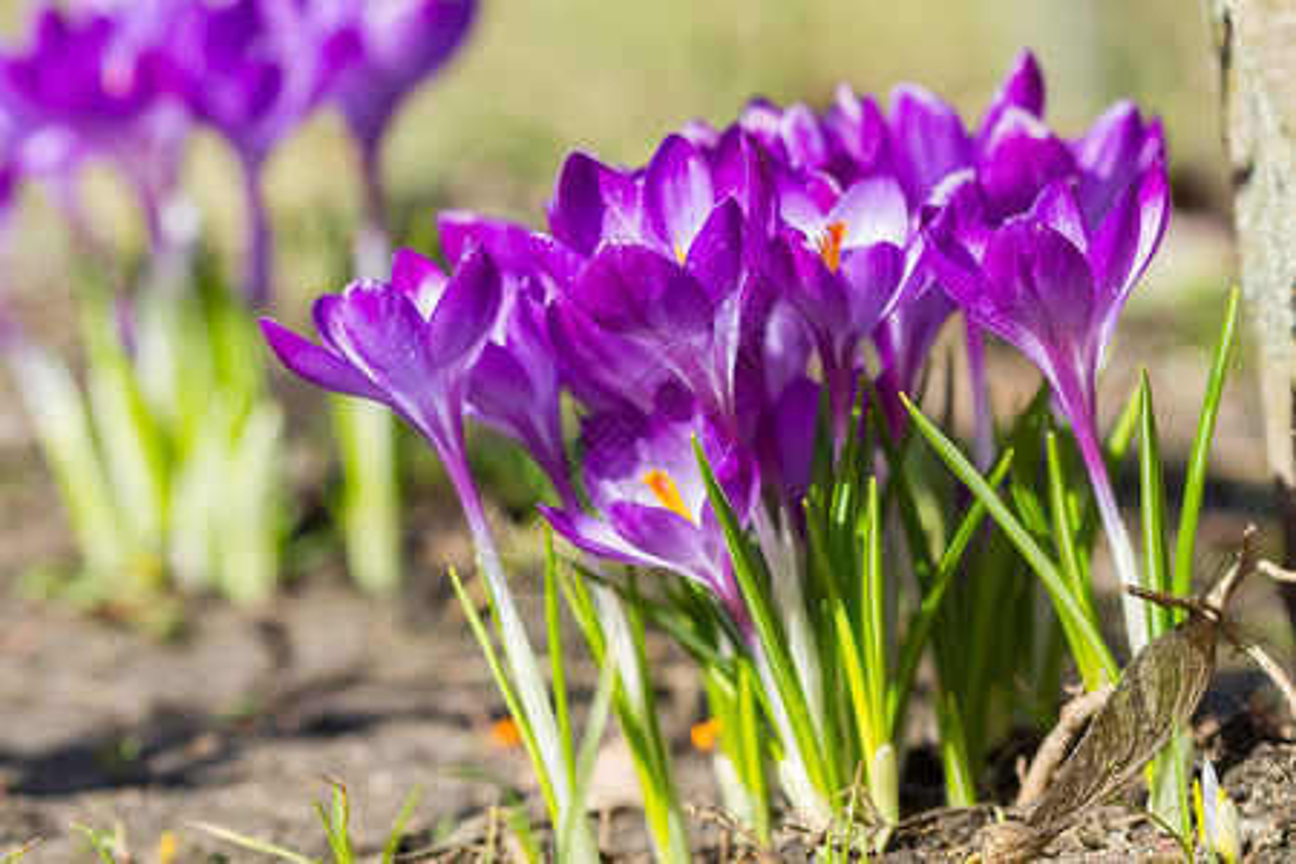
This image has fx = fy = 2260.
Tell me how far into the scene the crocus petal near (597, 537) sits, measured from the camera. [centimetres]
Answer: 47.1
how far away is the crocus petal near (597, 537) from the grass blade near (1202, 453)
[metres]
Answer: 0.127
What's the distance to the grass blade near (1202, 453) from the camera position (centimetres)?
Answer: 46.9
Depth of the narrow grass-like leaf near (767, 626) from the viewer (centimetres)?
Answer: 47.4
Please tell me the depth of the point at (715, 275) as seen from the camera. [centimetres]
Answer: 45.4
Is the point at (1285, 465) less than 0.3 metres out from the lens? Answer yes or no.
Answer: no
